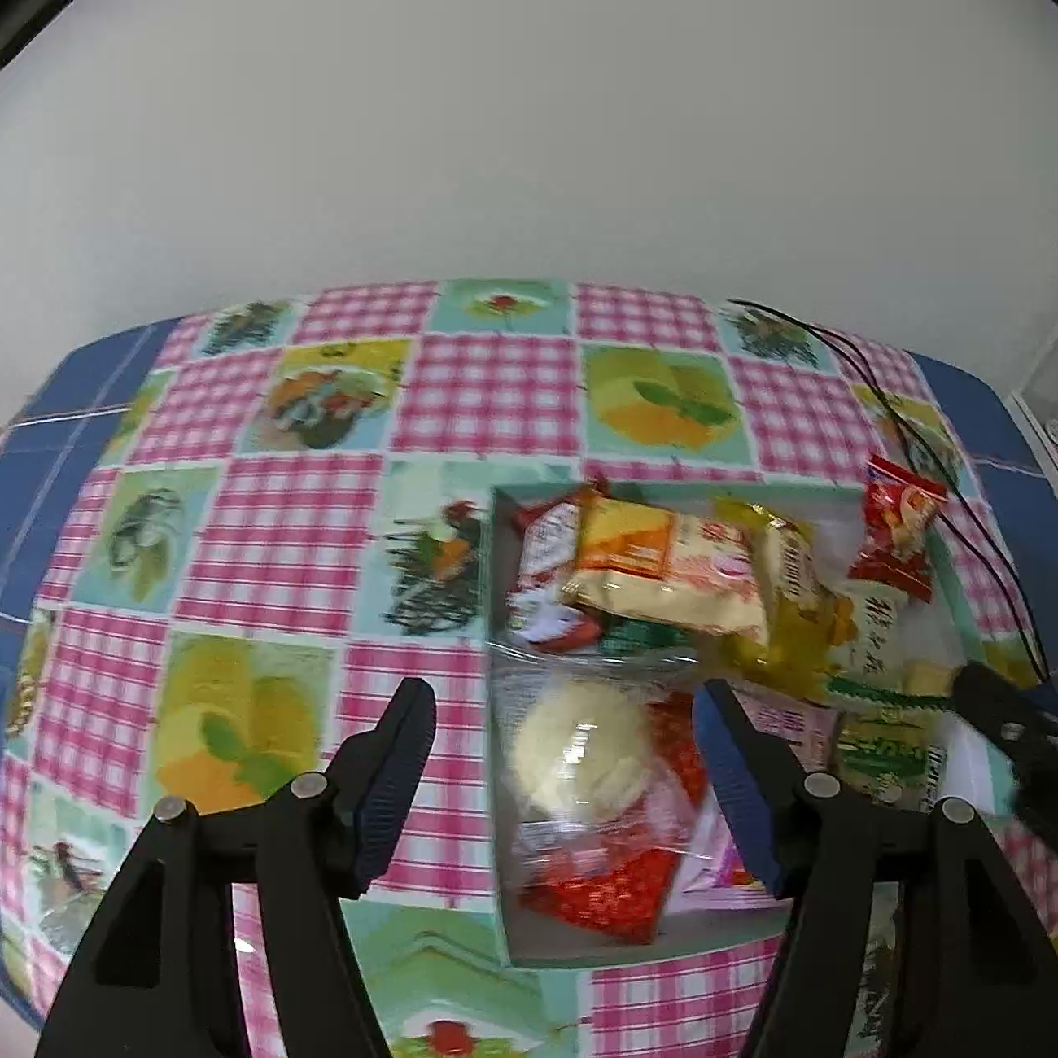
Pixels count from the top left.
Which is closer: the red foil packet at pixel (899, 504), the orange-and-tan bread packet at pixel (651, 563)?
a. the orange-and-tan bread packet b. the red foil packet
a

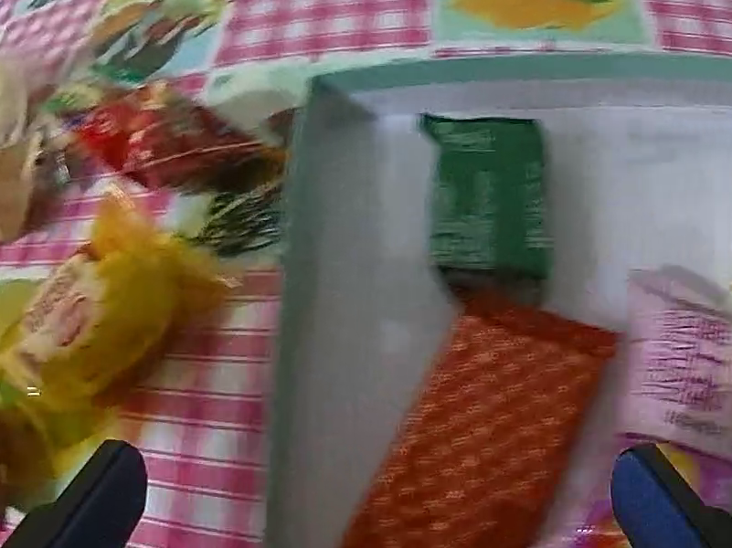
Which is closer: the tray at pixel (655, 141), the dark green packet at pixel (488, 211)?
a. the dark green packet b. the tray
a

